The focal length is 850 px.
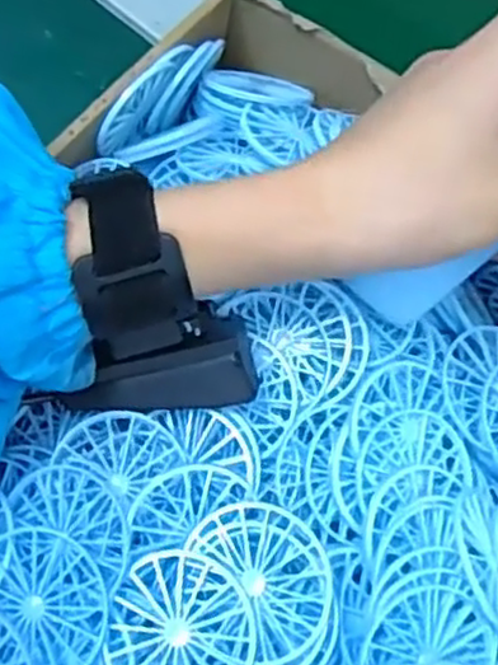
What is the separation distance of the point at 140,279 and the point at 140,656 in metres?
0.127

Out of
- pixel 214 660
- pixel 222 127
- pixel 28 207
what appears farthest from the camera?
pixel 222 127

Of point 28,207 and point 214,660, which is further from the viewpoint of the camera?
point 214,660

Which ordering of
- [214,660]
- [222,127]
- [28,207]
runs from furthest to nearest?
1. [222,127]
2. [214,660]
3. [28,207]

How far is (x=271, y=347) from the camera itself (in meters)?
0.333

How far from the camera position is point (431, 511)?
12.74 inches

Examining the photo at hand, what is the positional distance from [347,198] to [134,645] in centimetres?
16.4

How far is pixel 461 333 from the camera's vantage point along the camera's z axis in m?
0.351

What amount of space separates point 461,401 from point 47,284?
0.560 feet

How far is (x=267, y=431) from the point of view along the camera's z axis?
1.086 feet

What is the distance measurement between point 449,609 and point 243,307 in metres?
0.127

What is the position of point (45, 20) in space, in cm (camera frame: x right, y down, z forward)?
(-11.2, -17.2, 44.6)

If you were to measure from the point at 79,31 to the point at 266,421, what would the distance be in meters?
0.251

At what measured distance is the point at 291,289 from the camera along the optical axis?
0.339m

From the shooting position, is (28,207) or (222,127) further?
(222,127)

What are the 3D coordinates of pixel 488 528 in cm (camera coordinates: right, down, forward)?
(8.5, 6.9, 33.1)

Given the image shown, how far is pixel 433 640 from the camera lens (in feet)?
1.011

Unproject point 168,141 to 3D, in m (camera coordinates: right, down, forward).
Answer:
(-0.035, -0.082, 0.360)

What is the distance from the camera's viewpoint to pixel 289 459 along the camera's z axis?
324mm

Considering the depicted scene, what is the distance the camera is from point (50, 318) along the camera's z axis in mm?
264

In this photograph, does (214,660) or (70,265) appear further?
(214,660)

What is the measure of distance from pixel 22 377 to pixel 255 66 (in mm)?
205

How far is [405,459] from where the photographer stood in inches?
13.02
